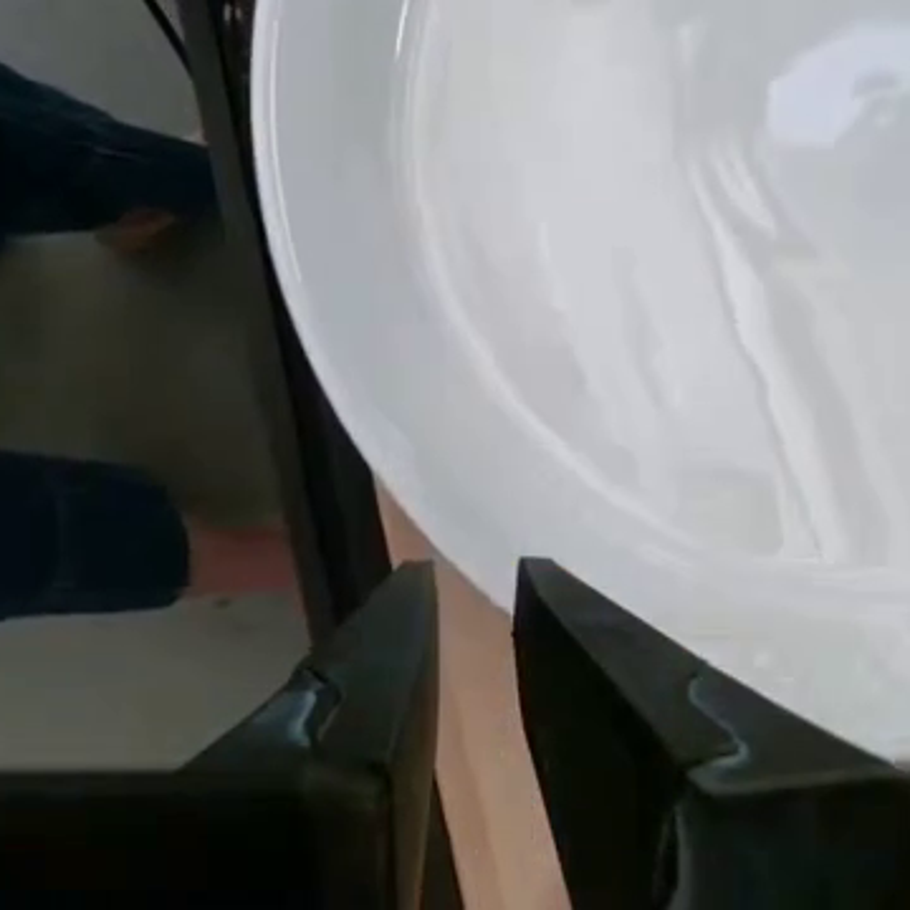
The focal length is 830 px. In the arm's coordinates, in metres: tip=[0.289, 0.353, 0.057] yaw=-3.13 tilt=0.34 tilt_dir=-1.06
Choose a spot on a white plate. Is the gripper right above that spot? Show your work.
White plate: pixel (749, 264)
Going straight down, the gripper lands at: (507, 542)
Gap right in the picture: about 0.048 m
Gap up in the picture: about 0.053 m
Picture right, in the arm's axes = (cos(yaw), sin(yaw)) = (cos(-3.13), sin(-3.13)) = (-1.000, -0.012)
Picture up, in the arm's axes = (-sin(yaw), cos(yaw)) = (0.012, -1.000)
Move = gap right * picture right + gap up * picture up = 0.048 * (-1.000, -0.012) + 0.053 * (0.012, -1.000) = (-0.047, -0.054) m
New position = tip + move = (0.289, 0.353) + (-0.047, -0.054) = (0.242, 0.299) m
Distance to move = sqrt((-0.047)^2 + (-0.054)^2) = 0.072 m
Lined up (within 0.02 m)? 0.072 >= 0.02, so no
